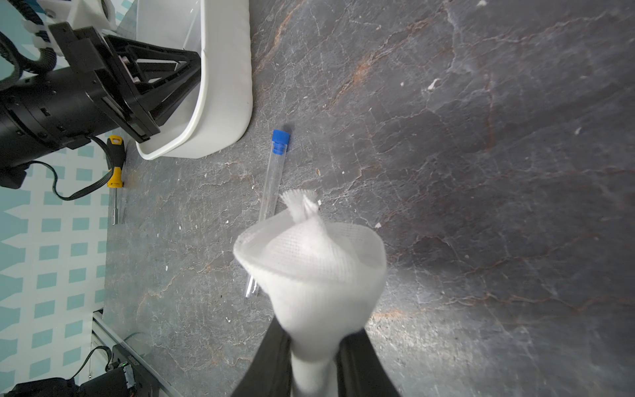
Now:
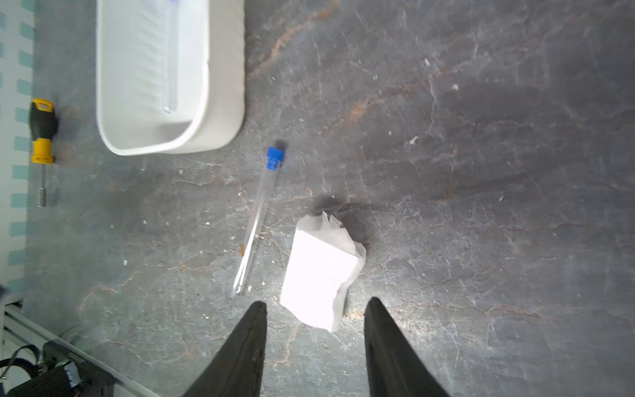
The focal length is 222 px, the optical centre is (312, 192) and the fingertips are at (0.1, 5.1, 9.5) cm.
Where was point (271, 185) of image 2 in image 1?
[280, 173]
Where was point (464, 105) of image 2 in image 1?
[497, 21]
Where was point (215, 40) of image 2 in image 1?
[213, 32]
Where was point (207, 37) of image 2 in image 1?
[203, 29]
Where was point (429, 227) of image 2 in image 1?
[467, 190]
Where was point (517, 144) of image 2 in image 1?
[593, 47]
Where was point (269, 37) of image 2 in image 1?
[272, 26]
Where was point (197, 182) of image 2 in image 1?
[218, 182]
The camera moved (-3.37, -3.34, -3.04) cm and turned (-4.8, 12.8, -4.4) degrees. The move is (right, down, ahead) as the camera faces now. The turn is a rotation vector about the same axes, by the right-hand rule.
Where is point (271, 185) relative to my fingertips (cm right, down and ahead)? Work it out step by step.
In image 1: (280, 173)
Lens distortion: small
Without the rotation = (280, 173) rotated by (4.8, -12.8, 4.4) degrees = (229, 148)
Disparity in x = 229 - 271 = -42 px
Pixels from centre = 229 - 312 = -83 px
Depth = (focal length * move right - pixels from centre * move ahead) / disparity = (222 * (-3.37) - (-83) * (-3.04)) / (-42) = (-748.14 - 252.32) / (-42) = -1000.46 / (-42) = 23.8 cm
Right of the camera = (x - centre x) * depth / focal length = (271 - 312) * 23.8 / 222 = -4.4 cm
Down from the camera = (y - centre y) * depth / focal length = (185 - 192) * 23.8 / 222 = -0.8 cm
From the fingertips = (right, down, depth) - fingertips = (-4.4, -0.8, 23.8) - (0.1, 5.1, 9.5) = (-4.5, -5.9, 14.3) cm
Would closing now pinch that exact spot? no
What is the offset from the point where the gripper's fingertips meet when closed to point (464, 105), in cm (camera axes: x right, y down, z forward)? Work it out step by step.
In image 1: (497, 21)
Lens distortion: small
Without the rotation = (497, 21) rotated by (4.8, -12.8, 4.4) degrees = (445, 30)
Disparity in y = 30 - 105 = -75 px
Pixels from centre = 30 - 192 = -162 px
Depth = (focal length * move down - pixels from centre * move ahead) / disparity = (222 * (-3.34) - (-162) * (-3.04)) / (-75) = (-741.48 - 492.48) / (-75) = -1233.96 / (-75) = 16.5 cm
Right of the camera ≈ 11.3 cm
Down from the camera ≈ -6.0 cm
From the fingertips = (right, down, depth) - fingertips = (11.3, -6.0, 16.5) - (0.1, 5.1, 9.5) = (11.2, -11.1, 7.0) cm
Would closing now pinch that exact spot? no
